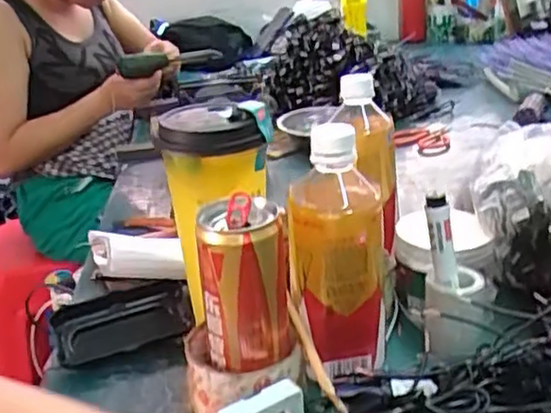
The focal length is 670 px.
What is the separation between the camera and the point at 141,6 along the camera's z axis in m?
1.851

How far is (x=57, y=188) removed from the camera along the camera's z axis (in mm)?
1313

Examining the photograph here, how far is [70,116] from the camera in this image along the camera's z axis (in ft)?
4.182

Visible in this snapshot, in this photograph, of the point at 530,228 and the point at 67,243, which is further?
the point at 67,243

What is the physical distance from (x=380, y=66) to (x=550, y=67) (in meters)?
0.298

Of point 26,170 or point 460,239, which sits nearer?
point 460,239

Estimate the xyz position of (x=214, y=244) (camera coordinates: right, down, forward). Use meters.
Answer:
(-0.038, 0.024, 0.413)

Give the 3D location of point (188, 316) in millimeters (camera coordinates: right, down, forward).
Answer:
(-75, 94, 572)

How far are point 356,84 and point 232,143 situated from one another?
0.630 feet

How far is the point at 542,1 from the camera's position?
6.199 ft

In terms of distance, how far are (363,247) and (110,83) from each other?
36.93 inches

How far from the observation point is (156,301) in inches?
22.82

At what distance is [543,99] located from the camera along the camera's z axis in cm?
111.6

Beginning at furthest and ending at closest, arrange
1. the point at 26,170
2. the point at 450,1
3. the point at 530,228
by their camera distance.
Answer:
the point at 450,1 → the point at 26,170 → the point at 530,228

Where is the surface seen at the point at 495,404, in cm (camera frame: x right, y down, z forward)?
(13.7, 12.4, 41.7)

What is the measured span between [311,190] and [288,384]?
148 mm

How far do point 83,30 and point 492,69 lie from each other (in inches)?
32.52

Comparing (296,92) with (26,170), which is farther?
(26,170)

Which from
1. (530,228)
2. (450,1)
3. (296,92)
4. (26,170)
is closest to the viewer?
(530,228)

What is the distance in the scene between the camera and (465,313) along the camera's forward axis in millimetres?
487

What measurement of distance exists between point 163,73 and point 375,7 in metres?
0.742

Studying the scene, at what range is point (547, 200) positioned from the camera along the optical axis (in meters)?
0.542

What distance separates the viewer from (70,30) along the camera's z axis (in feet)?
4.226
